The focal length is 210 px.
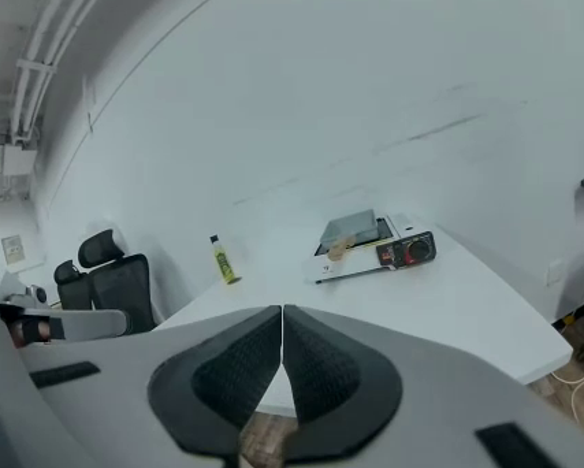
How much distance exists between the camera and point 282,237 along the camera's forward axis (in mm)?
857

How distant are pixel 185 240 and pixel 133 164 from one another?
626 millimetres

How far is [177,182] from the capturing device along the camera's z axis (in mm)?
964

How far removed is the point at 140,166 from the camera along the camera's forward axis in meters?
1.033

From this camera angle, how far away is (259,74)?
692mm

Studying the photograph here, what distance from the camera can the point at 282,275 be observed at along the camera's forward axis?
2.469 feet

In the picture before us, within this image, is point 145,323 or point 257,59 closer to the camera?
point 257,59

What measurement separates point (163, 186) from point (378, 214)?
107.8cm

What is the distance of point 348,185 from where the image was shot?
0.720 metres

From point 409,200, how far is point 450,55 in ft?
1.847

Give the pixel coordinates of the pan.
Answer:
[352,229]

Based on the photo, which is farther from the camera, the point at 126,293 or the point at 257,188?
the point at 126,293

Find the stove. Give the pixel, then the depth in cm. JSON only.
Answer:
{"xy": [378, 257], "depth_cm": 50.4}

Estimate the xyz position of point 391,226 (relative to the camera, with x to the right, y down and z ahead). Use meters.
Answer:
(0.294, -0.017, 0.581)

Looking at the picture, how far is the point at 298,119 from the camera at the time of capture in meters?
0.704

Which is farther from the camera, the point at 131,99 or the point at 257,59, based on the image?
the point at 131,99

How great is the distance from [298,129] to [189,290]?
106.2 cm

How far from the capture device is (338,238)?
1.935 ft

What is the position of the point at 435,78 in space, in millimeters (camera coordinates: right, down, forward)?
(512, -520, 518)
